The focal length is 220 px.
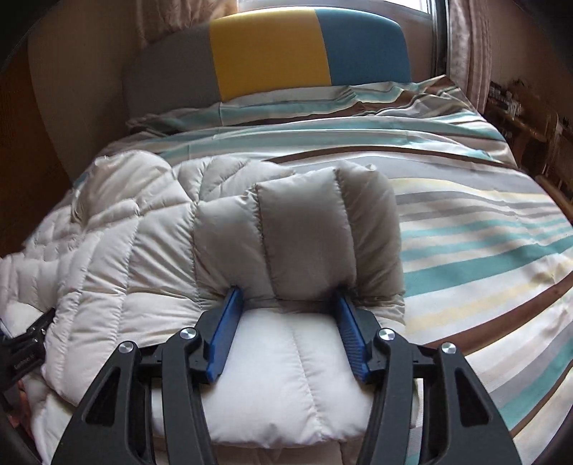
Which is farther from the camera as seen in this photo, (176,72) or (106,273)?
(176,72)

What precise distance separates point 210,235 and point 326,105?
0.667m

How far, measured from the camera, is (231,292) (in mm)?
106

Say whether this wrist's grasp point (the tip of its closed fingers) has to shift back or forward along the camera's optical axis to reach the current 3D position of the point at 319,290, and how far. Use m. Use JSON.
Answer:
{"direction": "back", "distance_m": 0.022}

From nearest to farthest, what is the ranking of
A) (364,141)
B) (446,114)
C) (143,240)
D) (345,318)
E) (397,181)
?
(345,318), (143,240), (397,181), (364,141), (446,114)

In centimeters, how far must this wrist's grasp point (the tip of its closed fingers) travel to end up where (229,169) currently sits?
12.2

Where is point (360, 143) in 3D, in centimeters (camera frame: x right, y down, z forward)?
(12.5, -16.3, 33.7)

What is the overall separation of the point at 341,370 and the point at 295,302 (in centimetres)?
4.6

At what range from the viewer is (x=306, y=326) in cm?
9.9

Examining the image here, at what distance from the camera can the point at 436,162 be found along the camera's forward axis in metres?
0.203

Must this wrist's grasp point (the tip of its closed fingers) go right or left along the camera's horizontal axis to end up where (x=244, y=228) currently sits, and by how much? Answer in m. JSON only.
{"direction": "left", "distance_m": 0.023}

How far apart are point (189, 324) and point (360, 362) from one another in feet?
0.269

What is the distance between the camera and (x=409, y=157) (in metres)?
0.209

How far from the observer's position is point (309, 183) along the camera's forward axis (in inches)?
4.20

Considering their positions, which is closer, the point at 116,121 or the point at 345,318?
the point at 345,318

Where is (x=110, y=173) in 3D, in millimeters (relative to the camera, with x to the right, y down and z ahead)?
(-202, -75, 184)

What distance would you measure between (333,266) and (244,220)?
5.0 centimetres

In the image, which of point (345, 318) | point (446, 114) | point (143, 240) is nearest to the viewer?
point (345, 318)

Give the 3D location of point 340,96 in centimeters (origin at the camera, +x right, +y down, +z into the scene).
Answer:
(17.6, -46.8, 60.1)

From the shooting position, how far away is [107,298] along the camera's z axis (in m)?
0.100

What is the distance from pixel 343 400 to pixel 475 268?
0.137m

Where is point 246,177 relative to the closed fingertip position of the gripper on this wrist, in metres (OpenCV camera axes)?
(-0.033, -0.084, 0.035)

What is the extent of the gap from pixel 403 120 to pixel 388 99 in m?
0.231

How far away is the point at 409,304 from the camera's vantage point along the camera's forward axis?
114mm

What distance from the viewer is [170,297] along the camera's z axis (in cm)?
10.8

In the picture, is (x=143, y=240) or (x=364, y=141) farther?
(x=364, y=141)

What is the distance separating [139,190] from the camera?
19.8 cm
